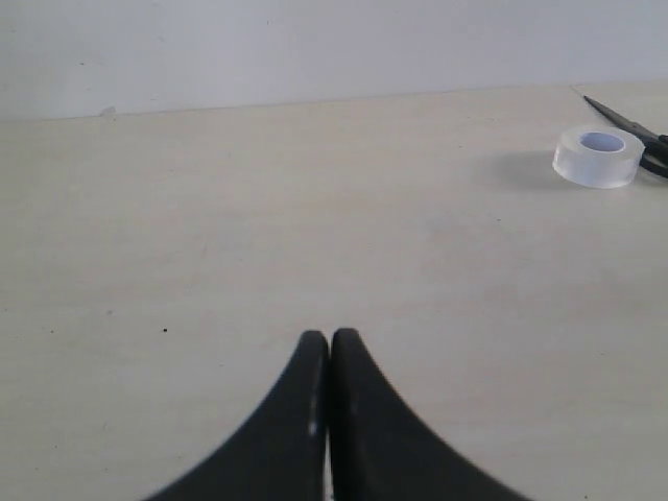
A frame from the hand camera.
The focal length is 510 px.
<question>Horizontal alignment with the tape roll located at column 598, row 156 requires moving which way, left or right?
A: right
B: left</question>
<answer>A</answer>
